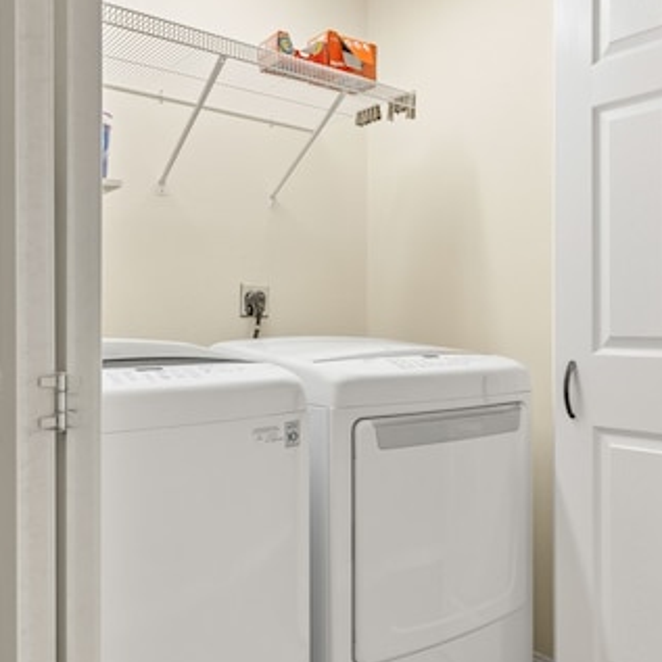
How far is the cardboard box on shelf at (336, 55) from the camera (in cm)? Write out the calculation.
Opposite edges: (303, 50), (376, 72)
Physical size ≈ 24.2 cm
Size in pixels = sqrt((376 - 303)^2 + (72 - 50)^2) = 76 px
Focal length ≈ 680 px
Distance = focal length * physical size / size in pixels = 680 * 24.2 / 76 = 216.5 cm
